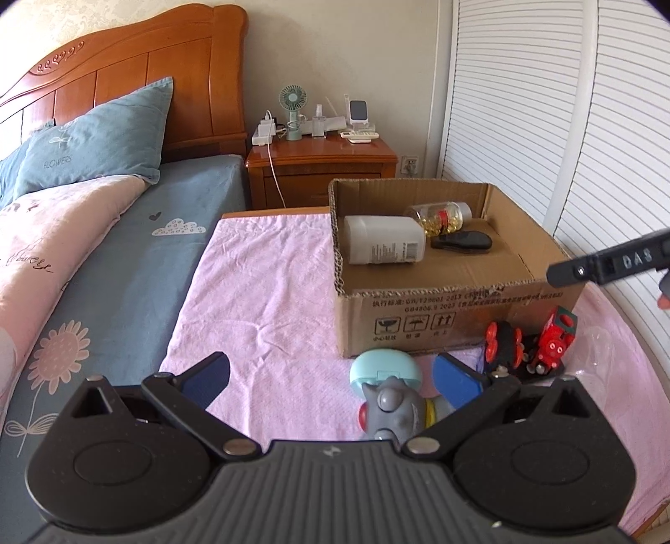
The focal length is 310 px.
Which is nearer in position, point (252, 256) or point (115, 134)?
point (252, 256)

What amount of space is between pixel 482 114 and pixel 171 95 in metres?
1.102

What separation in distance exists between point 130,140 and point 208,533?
1.030 metres

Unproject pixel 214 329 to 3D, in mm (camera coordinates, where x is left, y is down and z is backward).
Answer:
(118, 49, -299)

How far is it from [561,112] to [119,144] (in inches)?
48.21

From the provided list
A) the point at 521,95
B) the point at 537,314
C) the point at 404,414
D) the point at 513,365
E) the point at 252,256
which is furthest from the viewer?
the point at 521,95

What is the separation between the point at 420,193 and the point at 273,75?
0.963 m

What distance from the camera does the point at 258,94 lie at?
1.050 meters

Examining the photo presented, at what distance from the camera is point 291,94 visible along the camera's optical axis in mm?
949

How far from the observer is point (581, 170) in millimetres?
491

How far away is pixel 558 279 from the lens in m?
0.184

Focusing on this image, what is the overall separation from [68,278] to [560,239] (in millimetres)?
1099

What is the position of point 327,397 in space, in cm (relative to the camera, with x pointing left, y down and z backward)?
(0.3, 9.5, -24.3)

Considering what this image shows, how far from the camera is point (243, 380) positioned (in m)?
0.255

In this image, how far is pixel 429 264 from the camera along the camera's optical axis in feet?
1.143

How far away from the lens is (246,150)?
1016mm

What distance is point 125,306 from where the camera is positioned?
0.432 meters

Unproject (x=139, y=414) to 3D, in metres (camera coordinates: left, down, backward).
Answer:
(0.059, 0.041, -0.077)

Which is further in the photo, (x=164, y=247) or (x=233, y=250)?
(x=164, y=247)

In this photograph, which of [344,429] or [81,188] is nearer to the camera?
[344,429]

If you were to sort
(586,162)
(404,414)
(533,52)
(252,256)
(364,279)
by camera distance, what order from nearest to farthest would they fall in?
(404,414) → (364,279) → (252,256) → (586,162) → (533,52)

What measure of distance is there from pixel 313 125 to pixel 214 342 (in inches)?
38.93

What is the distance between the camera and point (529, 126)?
0.672 metres
